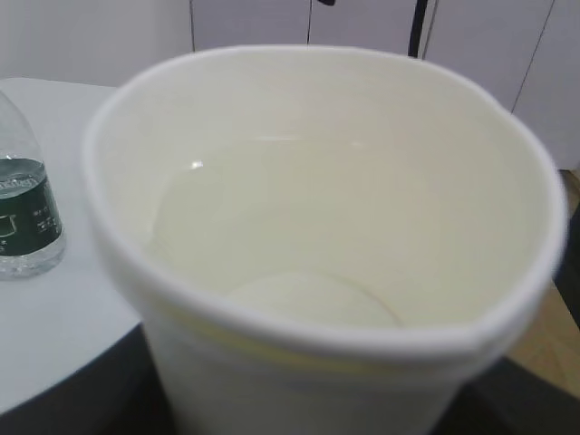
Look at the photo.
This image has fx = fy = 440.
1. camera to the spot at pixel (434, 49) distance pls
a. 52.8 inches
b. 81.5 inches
a
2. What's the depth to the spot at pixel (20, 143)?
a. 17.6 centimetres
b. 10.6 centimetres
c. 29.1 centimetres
c
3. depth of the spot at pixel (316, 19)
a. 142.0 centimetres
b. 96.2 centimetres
a
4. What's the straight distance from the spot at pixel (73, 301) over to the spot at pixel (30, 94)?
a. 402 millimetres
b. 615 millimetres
a
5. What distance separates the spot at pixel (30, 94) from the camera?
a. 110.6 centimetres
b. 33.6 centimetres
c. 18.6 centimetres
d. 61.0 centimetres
d
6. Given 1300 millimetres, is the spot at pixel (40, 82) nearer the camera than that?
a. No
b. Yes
b
